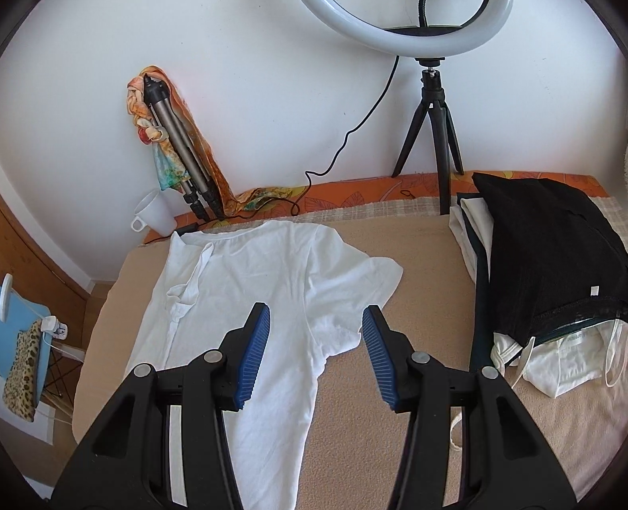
Operator: Is it the case that pixel (453, 187) is closer to the camera than pixel (520, 247)? Yes or no?
Robot: No.
Operator: Is it the case that pixel (135, 351) is closer to the camera than pixel (314, 452)? Yes or no?
Robot: No.
Operator: please estimate depth for pixel (414, 149)
[cm] Say it as you would aloud.
Robot: Thirty-five centimetres.
Operator: How far is pixel (321, 259) from where the picture was taken (cm)? Say it as you would aloud.
Robot: Thirty-one centimetres.
Operator: Quick one: depth of pixel (200, 105) (cm)? Say it as you would aloud.
Robot: Thirty-three centimetres.
Operator: Work out how far pixel (520, 247) is from pixel (200, 105). [cm] Say it as you would aloud.
Robot: Forty-eight centimetres.
Operator: How far from pixel (314, 452) is pixel (135, 351) (cm)? Say it as you would aloud.
Robot: Thirty-two centimetres.
